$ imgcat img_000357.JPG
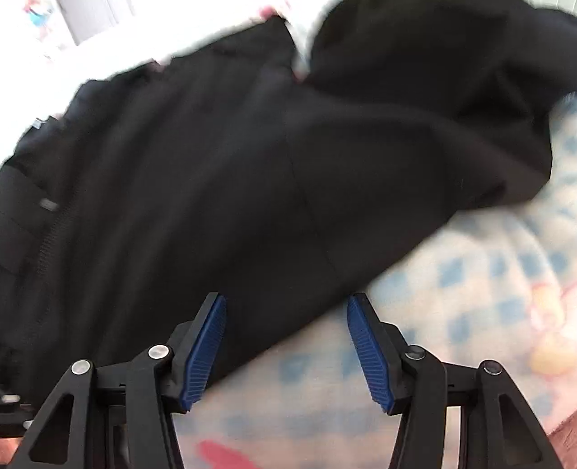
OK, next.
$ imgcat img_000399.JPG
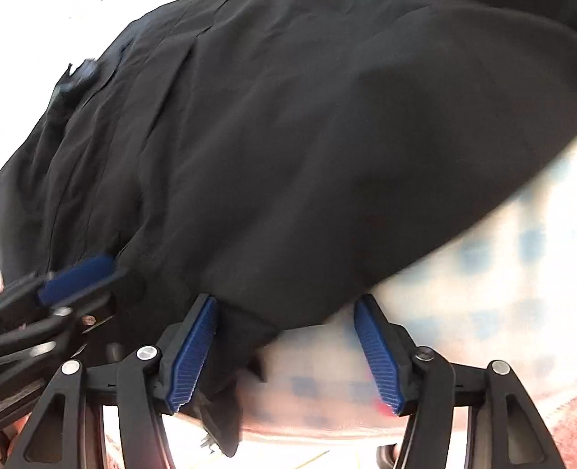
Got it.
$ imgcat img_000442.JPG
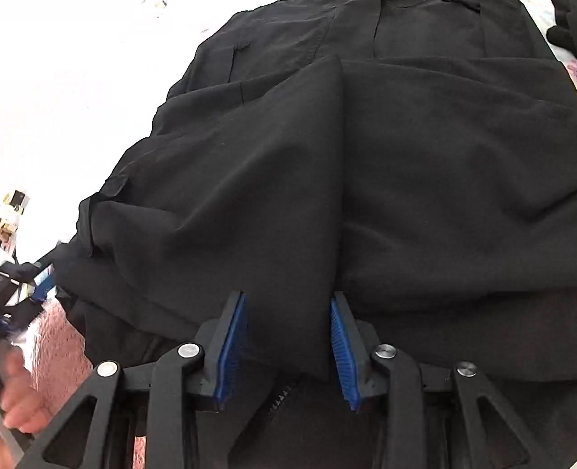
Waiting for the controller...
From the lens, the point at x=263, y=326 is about 12.5cm away.
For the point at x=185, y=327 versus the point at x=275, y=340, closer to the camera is the point at x=275, y=340.
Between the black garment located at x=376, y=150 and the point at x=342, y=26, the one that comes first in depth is the black garment located at x=376, y=150.
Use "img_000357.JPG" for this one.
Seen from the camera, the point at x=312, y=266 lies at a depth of 13.5cm.
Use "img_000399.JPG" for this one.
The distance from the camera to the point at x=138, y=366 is 6.1cm.
